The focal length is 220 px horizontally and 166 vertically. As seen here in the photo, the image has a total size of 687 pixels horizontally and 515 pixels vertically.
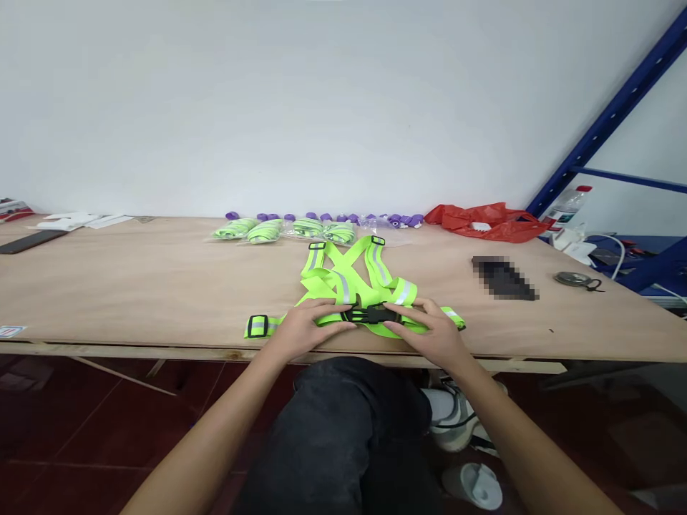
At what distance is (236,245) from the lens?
61.2 centimetres

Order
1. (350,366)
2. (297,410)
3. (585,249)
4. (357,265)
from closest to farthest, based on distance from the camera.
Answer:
(297,410) → (350,366) → (357,265) → (585,249)

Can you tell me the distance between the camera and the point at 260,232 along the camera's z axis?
635mm

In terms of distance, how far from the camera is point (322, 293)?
0.429m

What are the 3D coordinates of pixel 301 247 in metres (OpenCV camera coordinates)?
(-0.123, -0.038, 0.627)

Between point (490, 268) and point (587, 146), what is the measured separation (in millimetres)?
554

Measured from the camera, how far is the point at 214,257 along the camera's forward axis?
553 millimetres

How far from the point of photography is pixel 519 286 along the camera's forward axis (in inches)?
19.89

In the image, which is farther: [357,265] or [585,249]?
[585,249]

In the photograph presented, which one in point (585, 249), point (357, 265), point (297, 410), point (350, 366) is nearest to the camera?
point (297, 410)

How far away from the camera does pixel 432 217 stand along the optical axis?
792mm

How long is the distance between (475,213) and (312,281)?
26.58 inches

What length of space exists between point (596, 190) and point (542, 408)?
127.8 cm

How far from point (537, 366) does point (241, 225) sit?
84.7 centimetres

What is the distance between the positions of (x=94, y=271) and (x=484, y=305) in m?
0.876

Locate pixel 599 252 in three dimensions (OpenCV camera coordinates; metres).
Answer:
(0.826, -0.023, 0.788)

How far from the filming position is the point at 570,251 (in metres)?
0.684

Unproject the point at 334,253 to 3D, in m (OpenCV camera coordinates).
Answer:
(-0.028, -0.014, 0.587)

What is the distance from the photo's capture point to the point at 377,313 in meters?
0.363

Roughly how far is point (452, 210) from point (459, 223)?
2.25 inches

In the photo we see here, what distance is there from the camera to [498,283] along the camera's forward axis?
1.670 feet

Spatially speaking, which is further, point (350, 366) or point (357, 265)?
point (357, 265)
